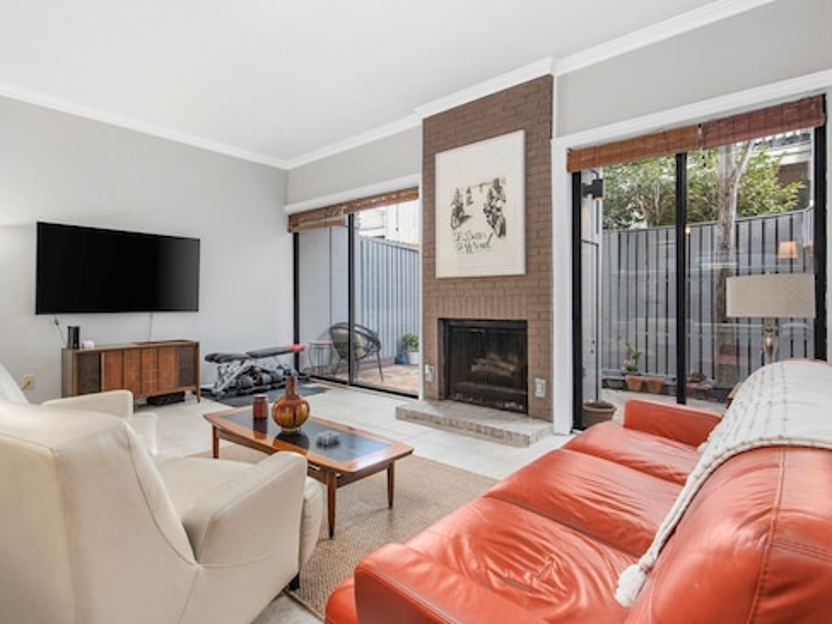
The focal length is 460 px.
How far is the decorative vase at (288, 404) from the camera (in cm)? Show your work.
Edges: (290, 375), (290, 433)
Real size ≈ 31.2 cm
Apparent size = 433 - 375 = 58 px
Distance = focal length * real size / apparent size = 460 * 31.2 / 58 = 247.4 cm
